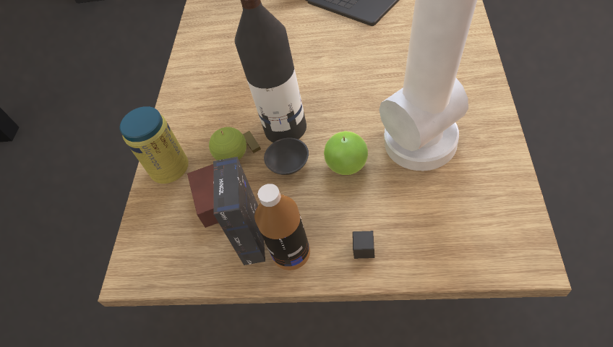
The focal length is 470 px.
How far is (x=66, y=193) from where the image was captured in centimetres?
193.1

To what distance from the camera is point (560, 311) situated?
4.554 feet

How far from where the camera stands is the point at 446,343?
4.540ft

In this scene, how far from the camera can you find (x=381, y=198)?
840 millimetres

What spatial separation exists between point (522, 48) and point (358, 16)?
1226mm

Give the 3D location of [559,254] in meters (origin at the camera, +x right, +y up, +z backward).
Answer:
(0.394, -0.126, -0.735)

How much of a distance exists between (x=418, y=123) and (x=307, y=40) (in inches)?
18.37

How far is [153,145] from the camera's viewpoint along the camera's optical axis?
837 millimetres

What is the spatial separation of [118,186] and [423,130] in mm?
1492

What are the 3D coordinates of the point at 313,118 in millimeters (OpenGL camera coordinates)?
(14, 113, -974)

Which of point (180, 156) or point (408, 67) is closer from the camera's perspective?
point (408, 67)

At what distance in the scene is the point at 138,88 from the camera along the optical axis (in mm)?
2247

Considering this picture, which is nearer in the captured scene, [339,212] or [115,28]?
[339,212]

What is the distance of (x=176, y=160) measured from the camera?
0.898 meters

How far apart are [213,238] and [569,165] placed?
137.9 cm

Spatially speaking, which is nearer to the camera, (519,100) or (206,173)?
(206,173)

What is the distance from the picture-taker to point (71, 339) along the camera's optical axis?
155.9cm
